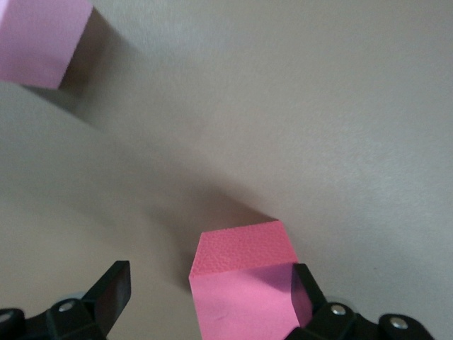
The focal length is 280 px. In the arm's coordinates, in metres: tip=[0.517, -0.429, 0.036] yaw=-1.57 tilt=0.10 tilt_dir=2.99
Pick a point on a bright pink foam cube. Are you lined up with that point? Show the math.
Bright pink foam cube: at (239, 279)
Spot straight below the gripper: (211, 276)
Error right in the image ≈ 0.016 m
Error up in the image ≈ 0.010 m
Image right, in the arm's axes = (cos(yaw), sin(yaw)) = (cos(-1.57), sin(-1.57)) = (0.001, -1.000)
Image up, in the arm's axes = (-sin(yaw), cos(yaw)) = (1.000, 0.001)
Move = error right × image right + error up × image up = 0.016 × (0.001, -1.000) + 0.010 × (1.000, 0.001) = (0.010, -0.016) m
New position = tip + move = (0.517, -0.429) + (0.010, -0.016) = (0.527, -0.445) m
Length of the move = √(0.010² + (-0.016)²) = 0.019 m
Lined up (within 0.02 m)? 0.019 < 0.02, so yes
